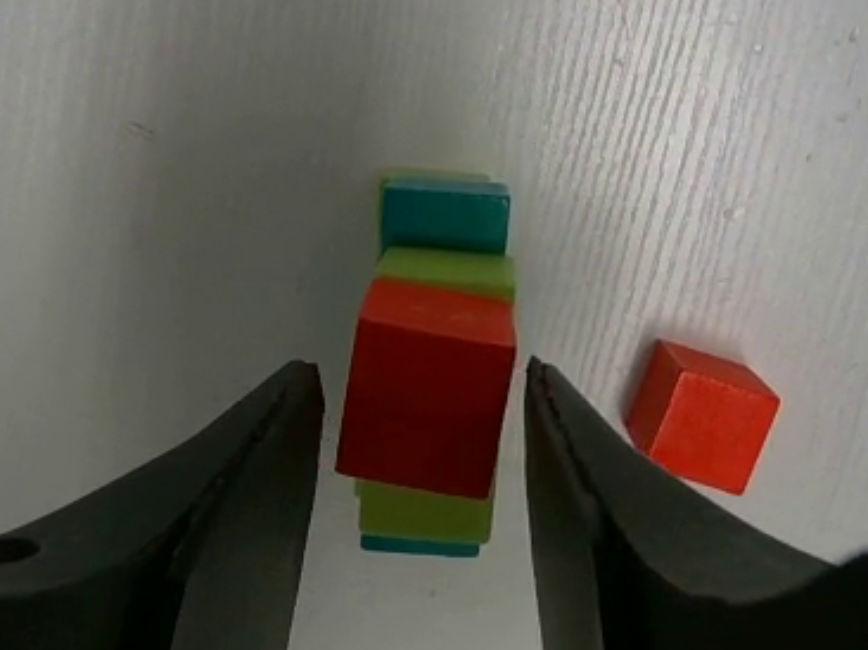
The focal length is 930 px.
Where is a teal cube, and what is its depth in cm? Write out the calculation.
Location: (425, 214)
Edges: (382, 214), (507, 219)
Size in pixels = √((507 - 382)² + (219 - 214)²) = 125 px
True size ≈ 2.4 cm
Depth = focal length × true size / size in pixels = 930 × 2.4 / 125 = 17.9 cm
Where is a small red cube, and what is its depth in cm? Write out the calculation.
Location: (705, 411)
Edges: (639, 392), (762, 441)
Size in pixels = √((762 - 639)² + (441 - 392)²) = 132 px
True size ≈ 3.1 cm
Depth = focal length × true size / size in pixels = 930 × 3.1 / 132 = 21.8 cm
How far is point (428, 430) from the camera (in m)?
0.14
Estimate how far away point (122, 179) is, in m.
0.23
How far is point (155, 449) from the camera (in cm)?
24.0
